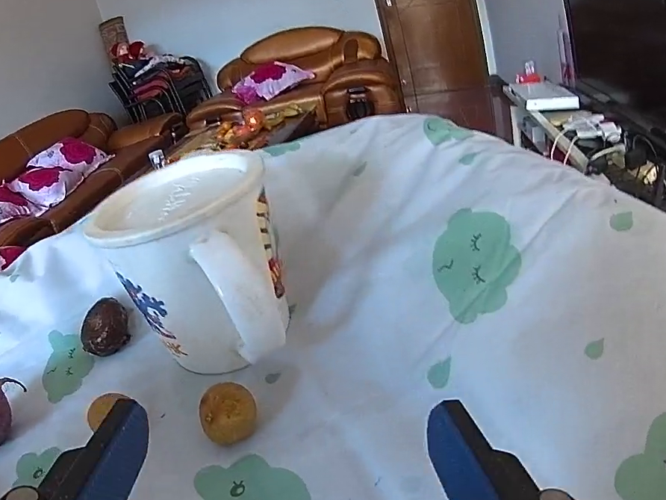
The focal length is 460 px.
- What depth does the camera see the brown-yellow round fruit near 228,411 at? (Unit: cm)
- 19.3cm
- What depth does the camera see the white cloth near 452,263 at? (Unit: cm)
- 21.7cm
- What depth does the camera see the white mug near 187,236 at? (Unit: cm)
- 19.6cm
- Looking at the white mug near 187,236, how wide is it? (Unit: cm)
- 8.1cm
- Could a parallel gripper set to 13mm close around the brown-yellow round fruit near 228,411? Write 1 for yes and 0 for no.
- 0
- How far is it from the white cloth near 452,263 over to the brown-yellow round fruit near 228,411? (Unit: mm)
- 127mm
